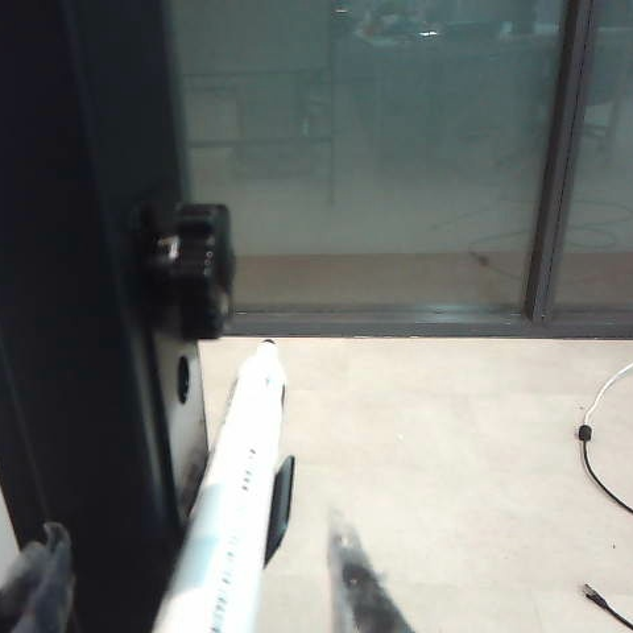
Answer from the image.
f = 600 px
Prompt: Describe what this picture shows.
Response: A white pen-like object with a dark clip is seen close up beside a black upright with a knob, above a pale floor with cables and a dark-framed glass partition behind.

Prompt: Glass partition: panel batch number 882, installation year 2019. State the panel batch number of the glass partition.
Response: The panel batch number of the glass partition is 882.

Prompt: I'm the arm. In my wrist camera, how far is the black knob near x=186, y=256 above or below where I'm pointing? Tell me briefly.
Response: Around 0.043 metres up, I think.

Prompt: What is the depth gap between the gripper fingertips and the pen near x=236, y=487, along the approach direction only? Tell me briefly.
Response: Roughly 0.018 metres ahead of the tips.

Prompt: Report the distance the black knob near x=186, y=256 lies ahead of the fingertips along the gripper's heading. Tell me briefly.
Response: That'd be 0.018 metres.

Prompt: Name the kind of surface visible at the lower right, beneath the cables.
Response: A pale, light-coloured floor.

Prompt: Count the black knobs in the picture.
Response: One knob.

